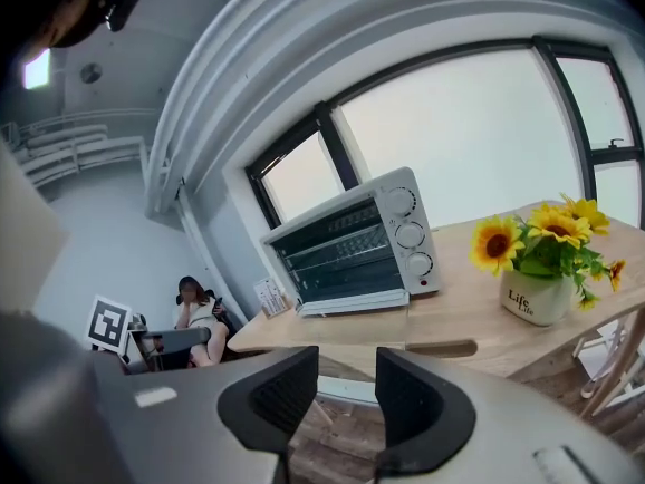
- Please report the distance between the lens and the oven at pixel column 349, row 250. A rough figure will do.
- Roughly 15 inches.
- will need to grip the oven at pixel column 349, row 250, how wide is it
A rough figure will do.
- Roughly 10 inches.
